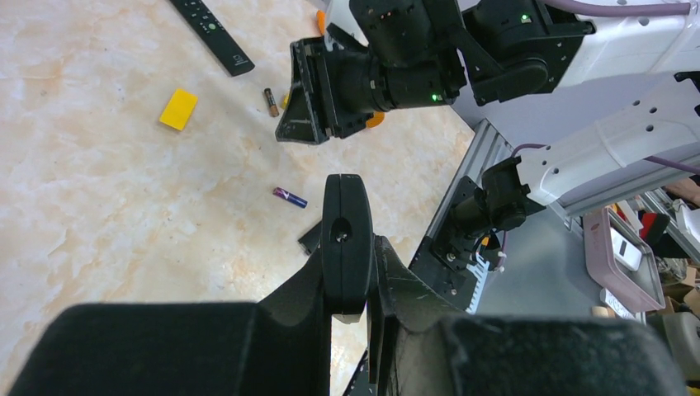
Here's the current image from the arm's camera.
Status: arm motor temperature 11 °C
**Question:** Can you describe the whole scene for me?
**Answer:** A black gripper points over a pale, marble-patterned table that holds a black remote, a yellow block-like item and a couple of small batteries. Black and white robot arms with purple cables come in from the right, one of them reaching over the table. Beyond the table's edge there is a grey surface and a pink tray or bin among assorted clutter.

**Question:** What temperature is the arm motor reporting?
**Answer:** 11 °C

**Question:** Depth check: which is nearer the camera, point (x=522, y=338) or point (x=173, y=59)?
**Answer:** point (x=522, y=338)

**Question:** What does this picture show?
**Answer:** It shows a robot gripper's view of a marble-patterned tabletop with a few small items on it, with other robot arms reaching in from the right.

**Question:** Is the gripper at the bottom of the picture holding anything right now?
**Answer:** No, the gripper at the bottom doesn't appear to be holding anything.

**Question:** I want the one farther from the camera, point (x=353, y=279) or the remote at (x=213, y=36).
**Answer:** the remote at (x=213, y=36)

